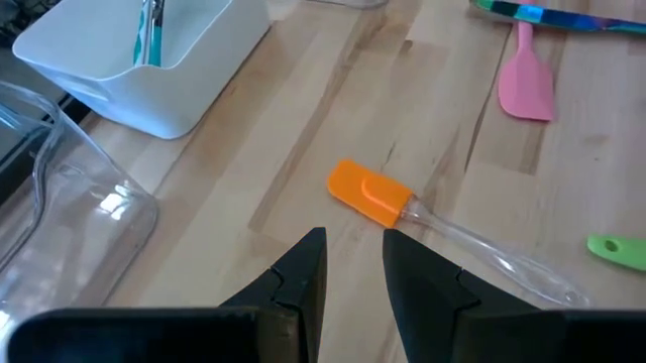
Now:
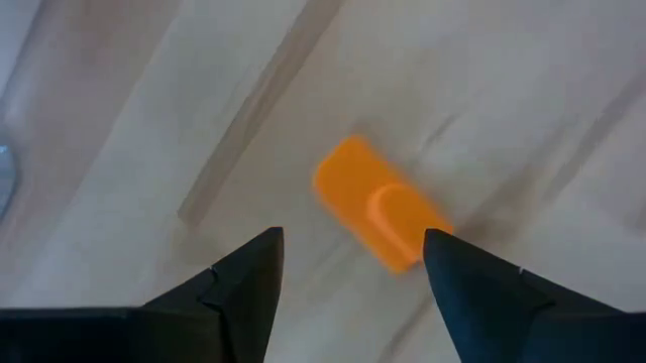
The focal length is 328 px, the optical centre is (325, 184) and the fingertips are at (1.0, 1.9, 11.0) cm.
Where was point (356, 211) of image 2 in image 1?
[354, 194]
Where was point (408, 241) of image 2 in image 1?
[390, 204]
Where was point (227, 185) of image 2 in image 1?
[278, 202]
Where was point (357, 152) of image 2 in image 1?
[349, 166]
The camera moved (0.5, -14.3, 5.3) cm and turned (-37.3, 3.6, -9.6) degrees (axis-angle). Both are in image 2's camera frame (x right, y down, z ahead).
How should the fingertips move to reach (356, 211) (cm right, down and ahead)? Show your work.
Match in image 1: (354, 194)
Lens distortion: small
Without the rotation = (354, 194) rotated by (37.3, -3.6, 9.6) degrees = (355, -44)
Shift in y = -44 - 211 = -255 px
Pixels from centre = -44 - 184 = -228 px
Depth = (focal length · move down - pixels from centre · move ahead) / shift = (328 · (-14.3) - (-228) · 5.3) / (-255) = (-4690.4 - (-1208.4)) / (-255) = -3482 / (-255) = 13.7 cm
Right of the camera = (x - centre x) · depth / focal length = (356 - 325) · 13.7 / 328 = 1.3 cm
Down from the camera = (y - centre y) · depth / focal length = (211 - 184) · 13.7 / 328 = 1.1 cm
Offset = (right, down, depth) - fingertips = (1.3, 1.1, 13.7) - (1.0, 1.9, 11.0) = (0.3, -0.8, 2.7) cm
Would closing now pinch that exact spot? no
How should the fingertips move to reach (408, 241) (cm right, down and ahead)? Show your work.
Match in image 1: (390, 204)
Lens distortion: small
Without the rotation = (390, 204) rotated by (37.3, -3.6, 9.6) degrees = (394, -21)
Shift in y = -21 - 241 = -262 px
Pixels from centre = -21 - 184 = -205 px
Depth = (focal length · move down - pixels from centre · move ahead) / shift = (328 · (-14.3) - (-205) · 5.3) / (-262) = (-4690.4 - (-1086.5)) / (-262) = -3603.9 / (-262) = 13.8 cm
Right of the camera = (x - centre x) · depth / focal length = (408 - 325) · 13.8 / 328 = 3.5 cm
Down from the camera = (y - centre y) · depth / focal length = (241 - 184) · 13.8 / 328 = 2.4 cm
Offset = (right, down, depth) - fingertips = (3.5, 2.4, 13.8) - (1.0, 1.9, 11.0) = (2.5, 0.5, 2.8) cm
Would closing now pinch that exact spot? no
